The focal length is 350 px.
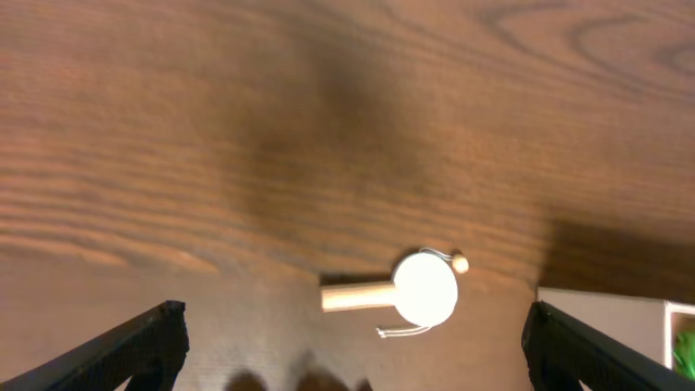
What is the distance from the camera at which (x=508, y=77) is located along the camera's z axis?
1.045 ft

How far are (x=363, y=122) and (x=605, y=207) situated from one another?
0.751 feet

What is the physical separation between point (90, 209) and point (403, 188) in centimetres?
22.4

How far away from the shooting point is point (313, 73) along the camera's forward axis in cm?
28.6

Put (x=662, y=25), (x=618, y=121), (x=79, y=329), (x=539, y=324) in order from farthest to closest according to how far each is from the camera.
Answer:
(x=662, y=25) > (x=618, y=121) > (x=79, y=329) > (x=539, y=324)

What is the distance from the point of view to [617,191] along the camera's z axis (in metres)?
0.316

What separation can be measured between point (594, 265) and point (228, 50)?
0.351m

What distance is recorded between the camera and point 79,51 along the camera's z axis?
0.842 feet

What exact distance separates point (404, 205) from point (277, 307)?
4.78 inches

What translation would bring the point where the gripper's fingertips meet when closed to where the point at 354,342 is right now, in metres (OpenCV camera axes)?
(0.004, 0.071, 0.157)

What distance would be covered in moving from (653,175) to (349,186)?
29.0 centimetres

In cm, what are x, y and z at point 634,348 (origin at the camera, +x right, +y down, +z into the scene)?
(16.0, 8.5, 19.6)

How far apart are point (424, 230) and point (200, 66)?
21.5 cm

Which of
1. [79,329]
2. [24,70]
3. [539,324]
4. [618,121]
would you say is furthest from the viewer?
[618,121]

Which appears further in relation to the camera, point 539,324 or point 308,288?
point 308,288

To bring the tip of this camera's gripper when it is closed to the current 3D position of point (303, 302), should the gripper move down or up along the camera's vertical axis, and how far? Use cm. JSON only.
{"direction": "down", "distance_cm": 4.2}

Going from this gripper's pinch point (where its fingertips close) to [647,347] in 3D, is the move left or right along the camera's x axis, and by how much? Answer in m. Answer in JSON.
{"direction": "right", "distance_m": 0.163}

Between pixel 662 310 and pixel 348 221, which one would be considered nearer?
pixel 662 310

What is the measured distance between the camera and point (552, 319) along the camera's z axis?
8.2 cm

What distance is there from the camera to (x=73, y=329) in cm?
22.4

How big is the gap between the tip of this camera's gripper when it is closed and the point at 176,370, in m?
0.047

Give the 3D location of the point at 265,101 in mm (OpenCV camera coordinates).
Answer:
(-66, -74, 274)

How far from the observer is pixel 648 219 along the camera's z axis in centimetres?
31.7

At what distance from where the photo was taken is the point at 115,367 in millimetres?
70

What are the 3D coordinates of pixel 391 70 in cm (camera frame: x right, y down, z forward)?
(3.5, -10.7, 29.9)

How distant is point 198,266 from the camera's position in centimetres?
24.3
